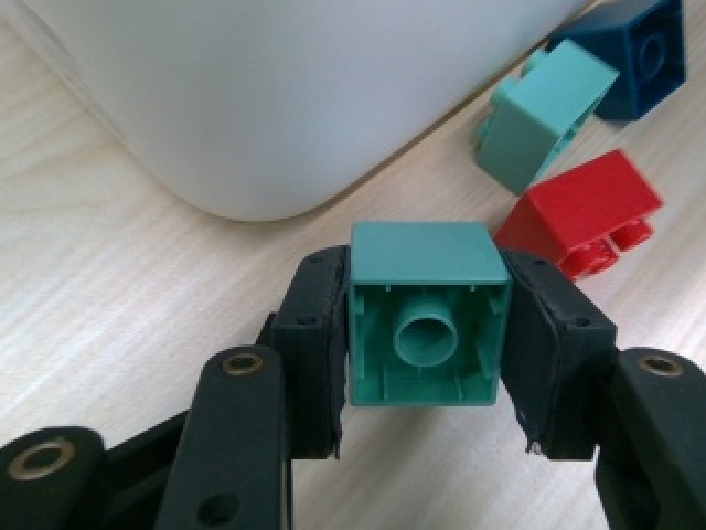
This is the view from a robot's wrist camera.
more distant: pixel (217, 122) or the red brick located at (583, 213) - The red brick located at (583, 213).
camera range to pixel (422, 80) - 12 centimetres.
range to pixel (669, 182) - 15 centimetres.
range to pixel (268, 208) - 12 centimetres.
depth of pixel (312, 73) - 9 centimetres.
